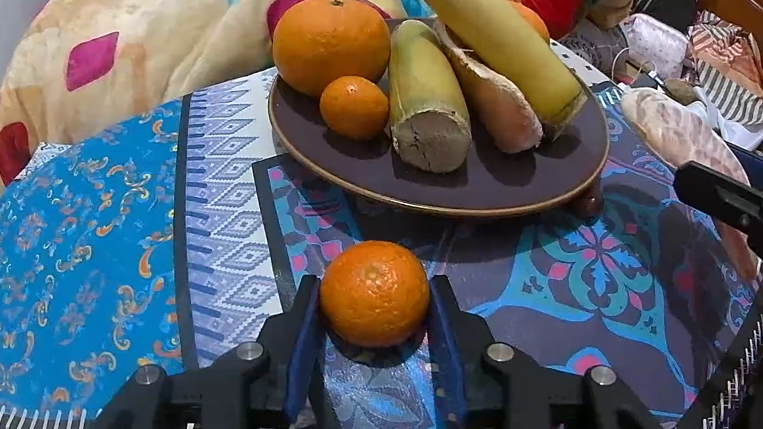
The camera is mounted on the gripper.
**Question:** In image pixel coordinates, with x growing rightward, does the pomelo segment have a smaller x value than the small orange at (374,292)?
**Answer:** No.

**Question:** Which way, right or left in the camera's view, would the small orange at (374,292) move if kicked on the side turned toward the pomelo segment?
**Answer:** Left.

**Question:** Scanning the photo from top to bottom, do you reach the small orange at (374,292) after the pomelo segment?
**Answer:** Yes.

